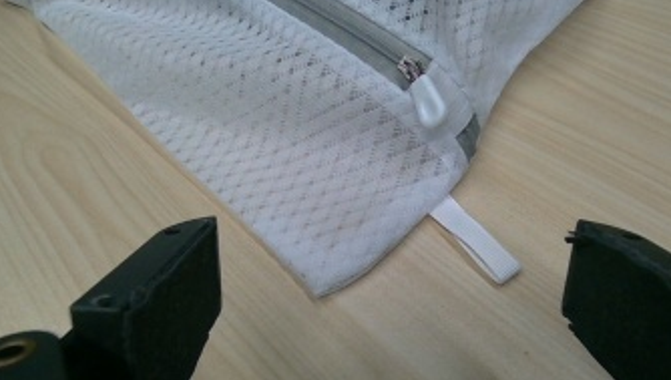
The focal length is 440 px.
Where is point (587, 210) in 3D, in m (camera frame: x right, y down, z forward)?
(0.088, 0.007, 0.149)

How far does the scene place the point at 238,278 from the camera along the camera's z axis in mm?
140

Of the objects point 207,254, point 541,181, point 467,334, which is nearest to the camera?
point 207,254

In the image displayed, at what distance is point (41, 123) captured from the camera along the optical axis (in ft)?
0.625

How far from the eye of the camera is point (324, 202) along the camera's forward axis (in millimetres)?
156

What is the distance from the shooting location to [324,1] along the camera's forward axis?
165mm

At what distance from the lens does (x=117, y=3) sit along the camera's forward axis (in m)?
0.224

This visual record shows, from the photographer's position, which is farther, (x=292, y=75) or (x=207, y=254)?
(x=292, y=75)

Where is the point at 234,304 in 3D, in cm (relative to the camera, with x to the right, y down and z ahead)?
(-3.1, 3.5, 13.5)

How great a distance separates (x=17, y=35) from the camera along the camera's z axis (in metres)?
0.235

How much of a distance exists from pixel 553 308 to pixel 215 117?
144 millimetres

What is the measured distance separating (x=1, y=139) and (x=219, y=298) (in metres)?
0.152

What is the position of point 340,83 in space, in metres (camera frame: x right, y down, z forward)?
(0.002, -0.039, 0.162)

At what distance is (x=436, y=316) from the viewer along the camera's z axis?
12.8cm

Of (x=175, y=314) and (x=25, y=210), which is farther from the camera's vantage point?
(x=25, y=210)

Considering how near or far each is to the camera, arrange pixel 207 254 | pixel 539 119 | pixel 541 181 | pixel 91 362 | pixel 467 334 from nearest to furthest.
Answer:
pixel 91 362, pixel 207 254, pixel 467 334, pixel 541 181, pixel 539 119

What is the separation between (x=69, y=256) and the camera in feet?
0.487

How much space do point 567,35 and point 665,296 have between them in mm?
185

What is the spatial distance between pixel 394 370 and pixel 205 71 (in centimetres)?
13.8

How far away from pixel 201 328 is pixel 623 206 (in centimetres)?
14.4

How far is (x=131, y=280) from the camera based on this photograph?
0.068 meters

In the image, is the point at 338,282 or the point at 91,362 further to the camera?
the point at 338,282
